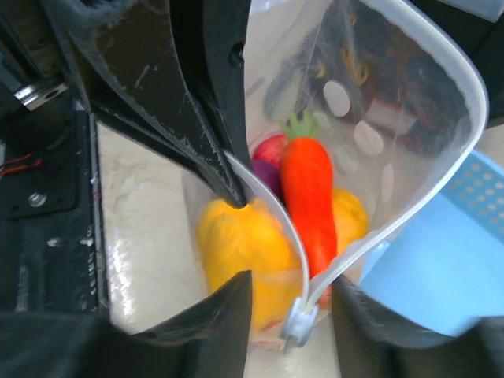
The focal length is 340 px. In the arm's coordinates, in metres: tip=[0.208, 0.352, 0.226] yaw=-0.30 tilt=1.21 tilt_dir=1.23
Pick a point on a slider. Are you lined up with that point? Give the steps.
Slider: pixel (298, 323)
Spot straight below the gripper: (267, 329)
Error right in the image ≈ 0.001 m
Error up in the image ≈ -0.021 m
Image right, in the arm's axes = (cos(yaw), sin(yaw)) = (cos(-0.30), sin(-0.30)) = (0.955, -0.296)
Image up, in the arm's axes = (-sin(yaw), cos(yaw)) = (0.296, 0.955)
Move = error right × image right + error up × image up = 0.001 × (0.955, -0.296) + (-0.021) × (0.296, 0.955) = (-0.005, -0.020) m
Target = tip + move = (0.208, 0.352) + (-0.005, -0.020) = (0.203, 0.332) m
Length of the move = √((-0.005)² + (-0.020)²) = 0.021 m
Lined up (within 0.02 m)? 0.021 ≥ 0.02, so no
